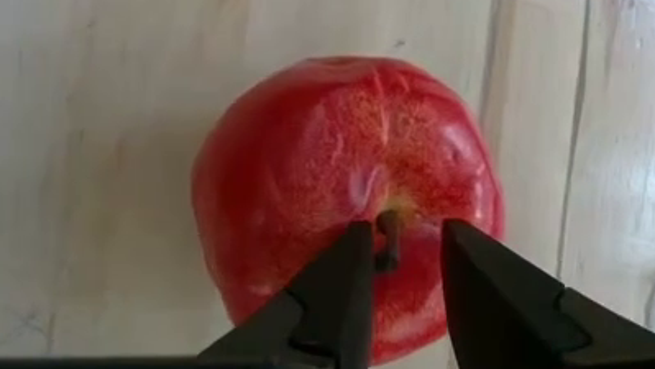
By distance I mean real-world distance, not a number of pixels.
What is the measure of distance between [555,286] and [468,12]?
0.472 ft

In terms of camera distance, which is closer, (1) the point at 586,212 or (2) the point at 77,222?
(2) the point at 77,222

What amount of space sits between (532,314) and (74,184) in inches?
5.54

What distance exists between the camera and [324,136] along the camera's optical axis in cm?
10.9

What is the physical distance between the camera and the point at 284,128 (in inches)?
4.33

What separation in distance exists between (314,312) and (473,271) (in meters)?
0.028

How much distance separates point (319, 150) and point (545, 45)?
5.37 inches

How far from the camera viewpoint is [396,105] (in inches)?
4.44

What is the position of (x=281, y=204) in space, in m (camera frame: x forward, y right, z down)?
(0.109, -0.009, 0.004)

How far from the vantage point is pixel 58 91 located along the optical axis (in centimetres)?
16.0

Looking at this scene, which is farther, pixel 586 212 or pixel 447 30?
pixel 586 212

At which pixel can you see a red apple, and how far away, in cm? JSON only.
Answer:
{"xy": [337, 202], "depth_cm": 11.0}

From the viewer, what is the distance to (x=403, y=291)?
0.376ft

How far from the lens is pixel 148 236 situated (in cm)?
17.0

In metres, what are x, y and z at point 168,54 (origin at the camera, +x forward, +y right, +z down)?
(0.167, -0.049, -0.040)

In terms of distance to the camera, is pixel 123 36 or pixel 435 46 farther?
pixel 435 46

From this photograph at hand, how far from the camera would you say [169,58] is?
16.8cm

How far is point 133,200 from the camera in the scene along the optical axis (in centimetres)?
16.8
